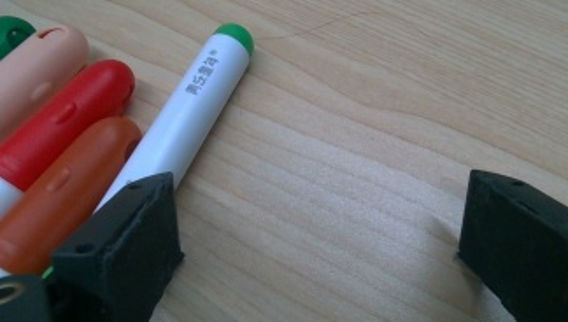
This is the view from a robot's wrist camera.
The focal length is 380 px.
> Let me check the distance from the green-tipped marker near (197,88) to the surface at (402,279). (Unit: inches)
around 3.1 in
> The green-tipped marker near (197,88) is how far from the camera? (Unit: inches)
around 4.4 in
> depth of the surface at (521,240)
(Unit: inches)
around 2.7 in
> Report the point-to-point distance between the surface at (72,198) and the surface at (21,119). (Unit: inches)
around 1.5 in
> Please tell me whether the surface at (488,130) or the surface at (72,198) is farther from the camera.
the surface at (488,130)
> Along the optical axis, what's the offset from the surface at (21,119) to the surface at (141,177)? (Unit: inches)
around -1.0 in
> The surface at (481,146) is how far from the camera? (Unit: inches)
around 4.7 in
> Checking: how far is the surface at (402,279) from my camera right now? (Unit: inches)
around 3.9 in
